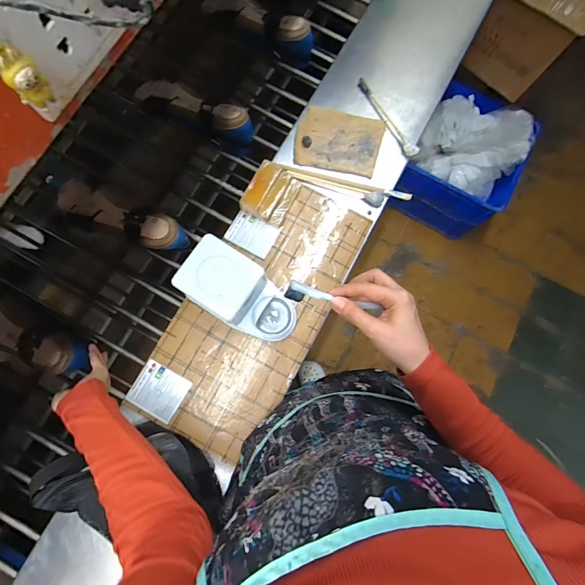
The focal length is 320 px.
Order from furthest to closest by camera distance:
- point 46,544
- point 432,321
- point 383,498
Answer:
point 432,321, point 46,544, point 383,498

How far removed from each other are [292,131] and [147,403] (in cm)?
57.8

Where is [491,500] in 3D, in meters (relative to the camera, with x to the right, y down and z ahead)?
(0.121, 0.126, 0.196)

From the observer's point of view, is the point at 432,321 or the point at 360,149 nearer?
the point at 360,149

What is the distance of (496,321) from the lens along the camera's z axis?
1425mm

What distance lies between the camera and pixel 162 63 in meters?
1.251

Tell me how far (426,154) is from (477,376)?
38.31 inches

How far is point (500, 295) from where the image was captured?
4.930 ft

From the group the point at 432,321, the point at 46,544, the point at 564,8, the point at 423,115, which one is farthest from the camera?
the point at 432,321

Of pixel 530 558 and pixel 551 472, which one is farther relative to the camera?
pixel 551 472

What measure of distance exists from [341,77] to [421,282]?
1.067 meters

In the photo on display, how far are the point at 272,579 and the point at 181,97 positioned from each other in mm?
748

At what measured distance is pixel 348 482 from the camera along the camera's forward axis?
0.215 meters

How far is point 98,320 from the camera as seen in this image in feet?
3.927

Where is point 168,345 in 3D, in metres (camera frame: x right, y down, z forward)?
(-0.215, 0.093, 0.560)

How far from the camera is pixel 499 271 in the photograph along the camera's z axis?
4.988 ft

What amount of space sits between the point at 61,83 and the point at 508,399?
1.871 m

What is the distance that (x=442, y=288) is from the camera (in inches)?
59.51

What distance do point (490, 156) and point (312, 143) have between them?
865 mm

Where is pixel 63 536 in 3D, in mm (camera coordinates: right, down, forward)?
(-366, 391, 517)

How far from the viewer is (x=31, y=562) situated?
1.637 ft

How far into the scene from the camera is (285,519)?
0.204 metres

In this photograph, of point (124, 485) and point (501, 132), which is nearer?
point (124, 485)
